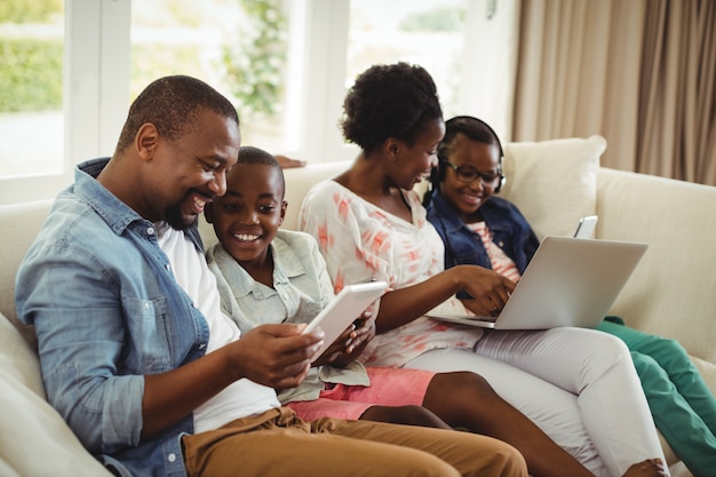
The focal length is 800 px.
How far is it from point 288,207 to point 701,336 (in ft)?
4.13

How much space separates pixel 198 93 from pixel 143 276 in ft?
1.15

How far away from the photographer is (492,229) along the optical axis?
244 cm

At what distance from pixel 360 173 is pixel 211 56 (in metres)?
1.11

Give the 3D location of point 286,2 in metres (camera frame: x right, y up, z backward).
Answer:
(-0.27, 0.89, -3.03)

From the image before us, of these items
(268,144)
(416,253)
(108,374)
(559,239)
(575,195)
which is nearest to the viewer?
(108,374)

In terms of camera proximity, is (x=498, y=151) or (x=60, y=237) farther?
(x=498, y=151)

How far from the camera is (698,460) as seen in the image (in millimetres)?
1883

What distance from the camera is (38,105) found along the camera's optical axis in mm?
2283

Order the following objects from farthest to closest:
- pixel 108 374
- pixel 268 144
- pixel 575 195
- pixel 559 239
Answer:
pixel 268 144 → pixel 575 195 → pixel 559 239 → pixel 108 374

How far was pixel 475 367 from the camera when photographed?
1.97 meters

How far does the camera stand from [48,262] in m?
1.28

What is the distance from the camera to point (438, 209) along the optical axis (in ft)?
7.80

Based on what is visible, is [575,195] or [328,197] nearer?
[328,197]

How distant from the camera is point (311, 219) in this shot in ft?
6.61

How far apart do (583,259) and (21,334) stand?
1218mm

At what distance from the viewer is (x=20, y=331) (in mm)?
1464

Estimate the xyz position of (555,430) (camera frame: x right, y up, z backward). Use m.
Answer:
(0.45, -0.44, -1.85)

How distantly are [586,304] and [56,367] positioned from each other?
1309 millimetres

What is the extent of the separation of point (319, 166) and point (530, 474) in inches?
42.2

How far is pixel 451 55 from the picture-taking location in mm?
3613

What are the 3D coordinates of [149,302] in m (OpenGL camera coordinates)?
(-0.35, -0.11, -1.36)

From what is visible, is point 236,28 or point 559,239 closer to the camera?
point 559,239
